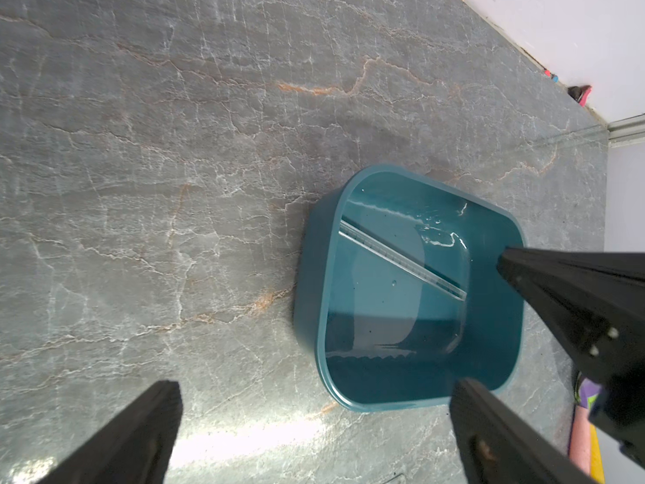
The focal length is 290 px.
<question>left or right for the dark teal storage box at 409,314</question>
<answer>right</answer>
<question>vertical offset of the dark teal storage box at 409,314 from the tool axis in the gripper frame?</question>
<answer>12.6 centimeters down</answer>
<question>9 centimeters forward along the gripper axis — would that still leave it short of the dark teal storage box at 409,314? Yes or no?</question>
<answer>Yes</answer>
